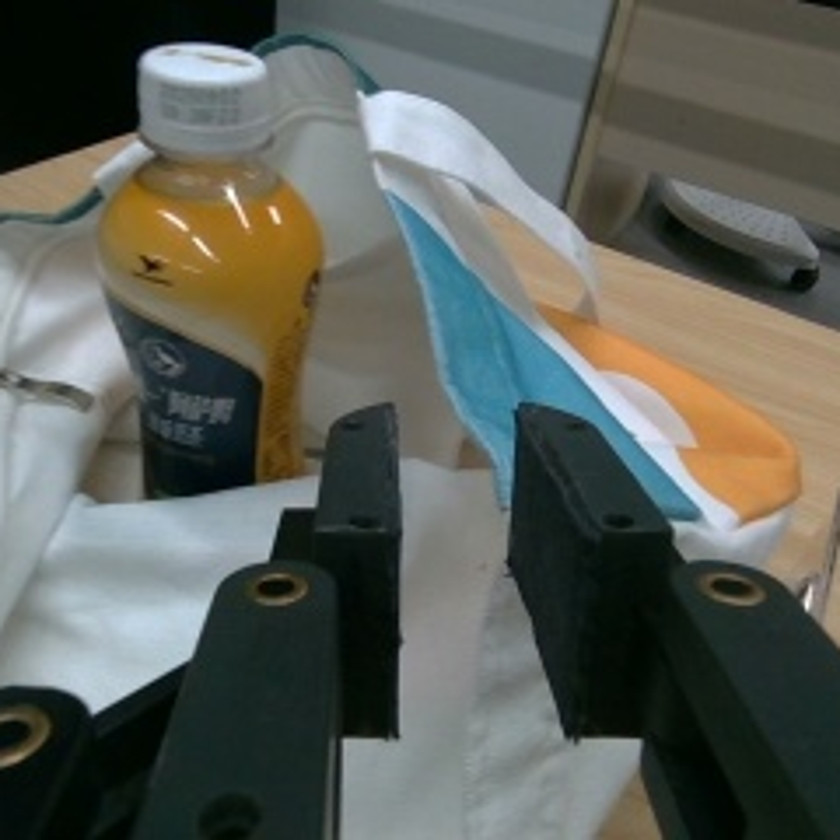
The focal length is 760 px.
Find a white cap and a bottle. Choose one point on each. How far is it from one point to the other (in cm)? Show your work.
White cap: at (204, 78), depth ≈ 17.2 cm
Bottle: at (208, 232), depth ≈ 18.7 cm
Gap in the image plane ≈ 3.1 cm
Depth gap = 18.7 − 17.2 = 1.5 cm
Total distance = √(gap in the image plane² + depth gap²) = √(3.1² + 1.5²) = 3.4 cm
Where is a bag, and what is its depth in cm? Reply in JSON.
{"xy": [33, 582], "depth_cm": 21.4}
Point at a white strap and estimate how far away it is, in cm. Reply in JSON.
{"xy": [421, 131], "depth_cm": 19.1}
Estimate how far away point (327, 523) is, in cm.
7.7
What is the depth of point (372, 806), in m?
0.194
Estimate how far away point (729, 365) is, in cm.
41.1
